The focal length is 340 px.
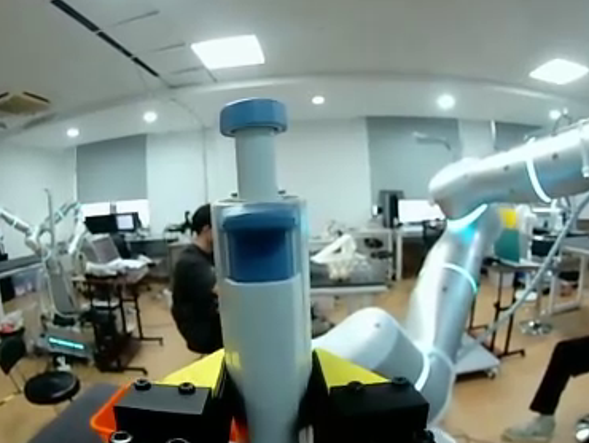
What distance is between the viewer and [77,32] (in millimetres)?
1921

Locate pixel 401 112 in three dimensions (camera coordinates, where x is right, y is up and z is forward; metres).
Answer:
(1.698, 1.699, 4.928)

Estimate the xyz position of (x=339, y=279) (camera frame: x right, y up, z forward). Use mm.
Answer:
(247, -313, 1802)

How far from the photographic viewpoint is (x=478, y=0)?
1.858 meters

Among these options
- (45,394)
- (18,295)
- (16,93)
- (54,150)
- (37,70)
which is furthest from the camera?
(54,150)

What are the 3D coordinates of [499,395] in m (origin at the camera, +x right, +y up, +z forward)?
(1.293, -1.059, 1.614)

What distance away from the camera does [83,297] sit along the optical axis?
274.8cm

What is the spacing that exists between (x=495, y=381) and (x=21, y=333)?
3662mm

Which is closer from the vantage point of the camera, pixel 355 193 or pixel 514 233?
pixel 514 233

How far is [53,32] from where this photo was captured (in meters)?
1.799

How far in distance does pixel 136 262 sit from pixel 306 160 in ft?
11.365

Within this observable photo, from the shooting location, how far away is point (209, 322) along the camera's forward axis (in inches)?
69.01

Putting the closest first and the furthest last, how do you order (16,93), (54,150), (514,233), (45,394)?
(45,394) → (514,233) → (16,93) → (54,150)

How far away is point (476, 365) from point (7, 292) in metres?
5.581

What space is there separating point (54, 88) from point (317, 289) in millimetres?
3443

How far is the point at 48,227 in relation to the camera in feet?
8.263

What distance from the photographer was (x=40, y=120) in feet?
11.512

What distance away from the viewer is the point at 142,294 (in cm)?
429.4

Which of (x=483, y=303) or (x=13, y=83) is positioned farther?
(x=483, y=303)

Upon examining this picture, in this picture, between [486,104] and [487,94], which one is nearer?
[487,94]

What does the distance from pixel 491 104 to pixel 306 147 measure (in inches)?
118.85

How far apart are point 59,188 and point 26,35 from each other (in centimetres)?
413.2

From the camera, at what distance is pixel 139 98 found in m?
3.583
